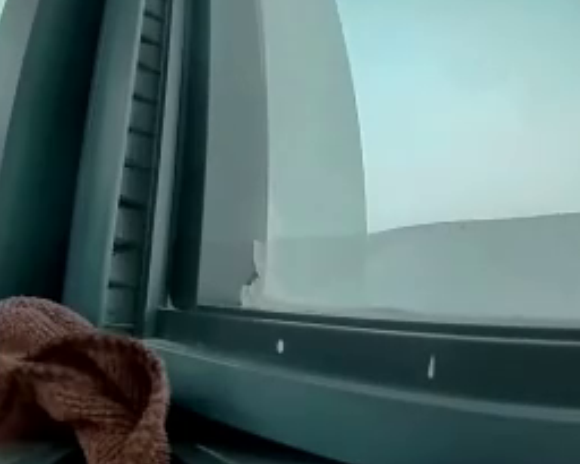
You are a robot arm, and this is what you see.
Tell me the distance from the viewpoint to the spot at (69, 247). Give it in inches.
about 4.3 inches
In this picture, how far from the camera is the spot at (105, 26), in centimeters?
about 13.0 centimeters
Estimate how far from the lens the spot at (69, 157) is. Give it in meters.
about 0.116 meters
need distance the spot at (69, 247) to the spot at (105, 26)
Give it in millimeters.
about 105 millimeters
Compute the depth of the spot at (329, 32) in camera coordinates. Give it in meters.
about 0.187 meters
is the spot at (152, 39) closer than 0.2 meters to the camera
yes
